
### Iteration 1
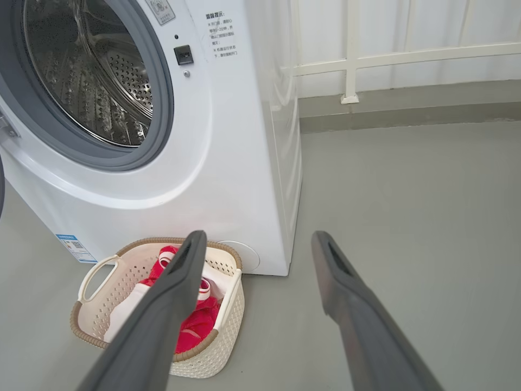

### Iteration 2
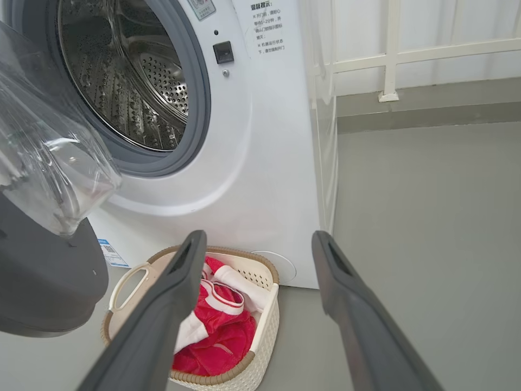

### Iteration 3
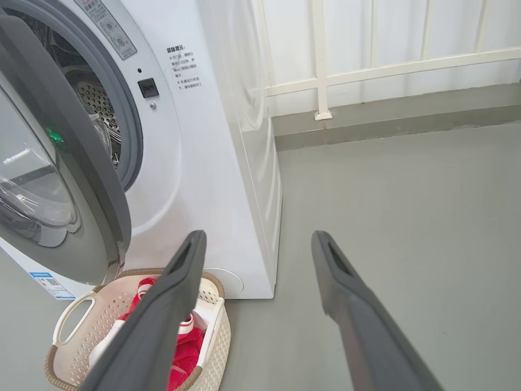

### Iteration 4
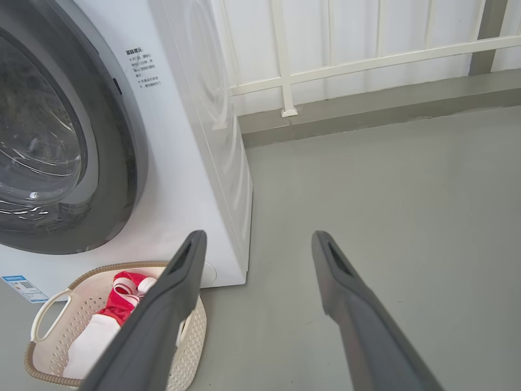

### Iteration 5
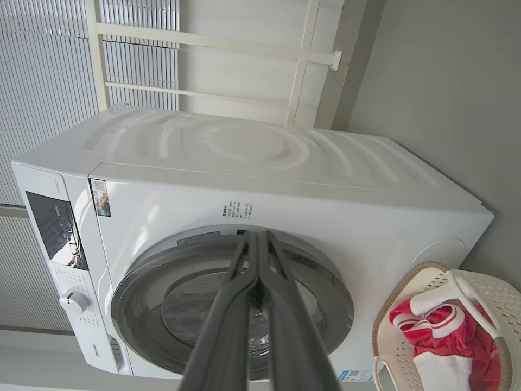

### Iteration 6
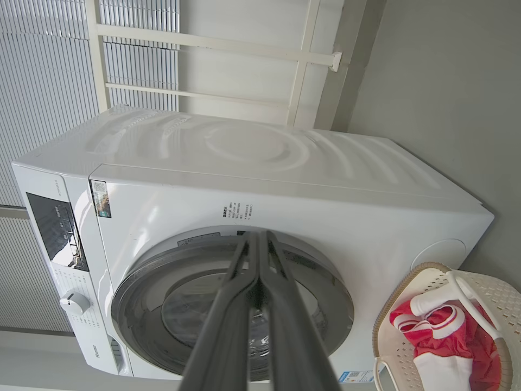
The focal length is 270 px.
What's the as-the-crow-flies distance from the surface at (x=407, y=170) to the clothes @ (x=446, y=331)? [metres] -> about 0.317 m
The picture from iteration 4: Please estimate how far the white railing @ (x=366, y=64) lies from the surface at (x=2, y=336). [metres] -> about 1.525 m
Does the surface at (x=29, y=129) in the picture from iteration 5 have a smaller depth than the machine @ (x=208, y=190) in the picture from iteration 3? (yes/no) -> no
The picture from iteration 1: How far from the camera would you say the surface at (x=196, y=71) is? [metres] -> about 0.356 m
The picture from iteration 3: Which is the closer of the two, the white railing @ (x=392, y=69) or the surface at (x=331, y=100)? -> the white railing @ (x=392, y=69)
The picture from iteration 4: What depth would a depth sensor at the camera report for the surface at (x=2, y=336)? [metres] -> about 0.625 m
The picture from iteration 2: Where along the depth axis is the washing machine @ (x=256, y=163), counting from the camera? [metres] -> about 0.386 m
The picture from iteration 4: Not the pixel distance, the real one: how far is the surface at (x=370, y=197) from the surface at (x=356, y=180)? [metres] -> about 0.101 m
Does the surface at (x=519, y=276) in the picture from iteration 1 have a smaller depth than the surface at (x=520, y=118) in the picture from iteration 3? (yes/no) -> yes
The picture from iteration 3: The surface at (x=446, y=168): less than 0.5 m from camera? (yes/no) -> no
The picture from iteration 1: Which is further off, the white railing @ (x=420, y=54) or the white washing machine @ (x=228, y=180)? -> the white railing
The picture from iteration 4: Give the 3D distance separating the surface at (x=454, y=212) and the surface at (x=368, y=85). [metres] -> about 0.828 m
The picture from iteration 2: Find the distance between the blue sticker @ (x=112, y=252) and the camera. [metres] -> about 0.676 m
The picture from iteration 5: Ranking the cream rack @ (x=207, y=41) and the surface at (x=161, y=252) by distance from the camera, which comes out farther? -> the cream rack @ (x=207, y=41)
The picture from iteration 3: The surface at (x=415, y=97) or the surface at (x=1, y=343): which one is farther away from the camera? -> the surface at (x=415, y=97)
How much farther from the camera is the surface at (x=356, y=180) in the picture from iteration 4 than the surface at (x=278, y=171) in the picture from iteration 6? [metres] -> 0.368 m
